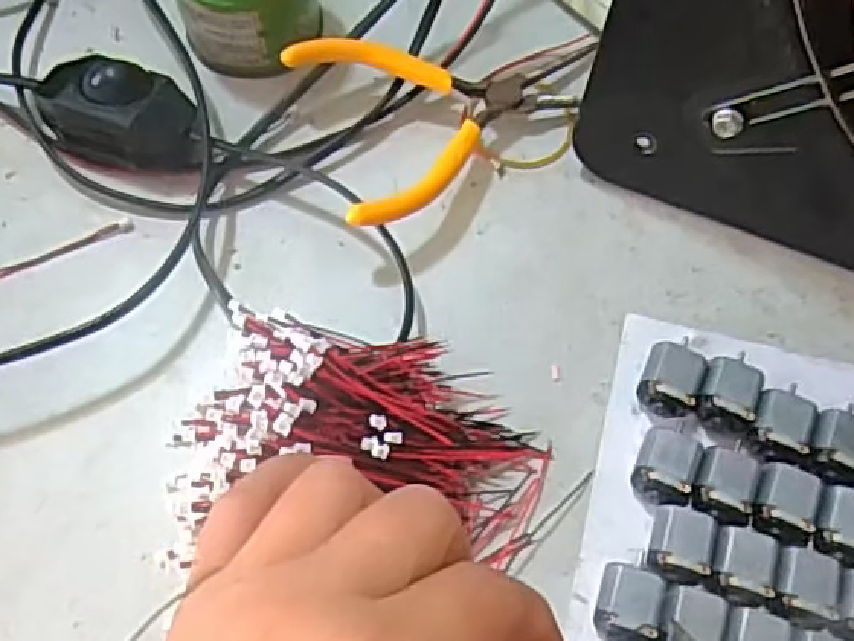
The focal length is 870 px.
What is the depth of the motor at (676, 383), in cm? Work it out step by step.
Opposite edges: (681, 344), (661, 416)
Physical size: about 2.6 cm
Size in the image = sqrt((681 - 661)^2 + (416 - 344)^2) = 75 px
Depth = focal length * physical size / size in the image = 870 * 2.6 / 75 = 30.2 cm
